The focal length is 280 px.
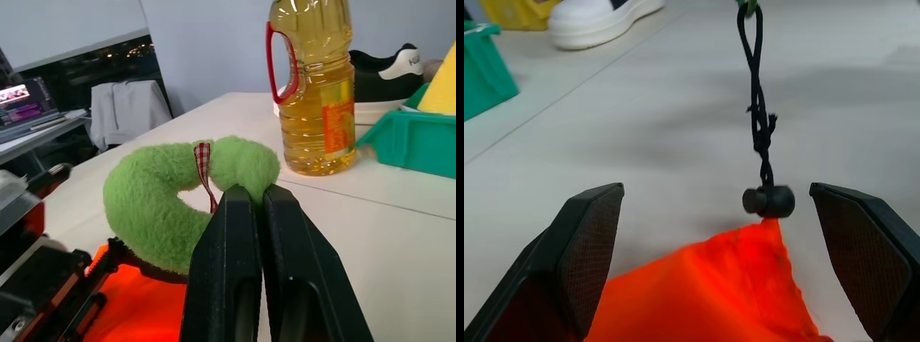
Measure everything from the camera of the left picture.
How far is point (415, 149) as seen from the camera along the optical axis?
12.77 inches

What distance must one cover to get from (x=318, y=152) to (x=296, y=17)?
6.30 inches

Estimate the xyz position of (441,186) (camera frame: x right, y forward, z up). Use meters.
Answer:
(0.232, 0.299, -0.016)

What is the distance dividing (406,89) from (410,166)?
0.158 meters

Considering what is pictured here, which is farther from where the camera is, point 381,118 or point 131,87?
point 131,87

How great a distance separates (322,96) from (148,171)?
28.3 centimetres

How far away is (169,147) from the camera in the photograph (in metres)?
0.111

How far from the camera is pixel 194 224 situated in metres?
0.095

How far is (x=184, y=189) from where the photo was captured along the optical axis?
11.0 cm

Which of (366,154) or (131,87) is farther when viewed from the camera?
(131,87)

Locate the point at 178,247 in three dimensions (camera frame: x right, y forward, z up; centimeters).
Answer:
(-1.5, 9.2, -2.5)

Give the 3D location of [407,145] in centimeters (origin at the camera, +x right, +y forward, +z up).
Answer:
(21.4, 32.8, 3.0)

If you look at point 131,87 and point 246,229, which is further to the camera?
point 131,87

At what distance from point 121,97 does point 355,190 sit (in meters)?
1.144

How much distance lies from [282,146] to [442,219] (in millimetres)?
257

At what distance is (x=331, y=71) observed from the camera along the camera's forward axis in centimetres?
31.9

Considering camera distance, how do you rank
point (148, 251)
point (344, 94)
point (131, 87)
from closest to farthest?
point (148, 251)
point (344, 94)
point (131, 87)

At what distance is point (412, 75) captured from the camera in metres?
0.422

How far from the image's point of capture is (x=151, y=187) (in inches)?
3.84

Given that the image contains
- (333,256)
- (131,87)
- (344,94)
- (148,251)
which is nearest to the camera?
(333,256)

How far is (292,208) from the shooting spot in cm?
7.5

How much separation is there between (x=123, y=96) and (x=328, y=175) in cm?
108.3

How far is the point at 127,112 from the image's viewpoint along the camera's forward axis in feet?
3.991
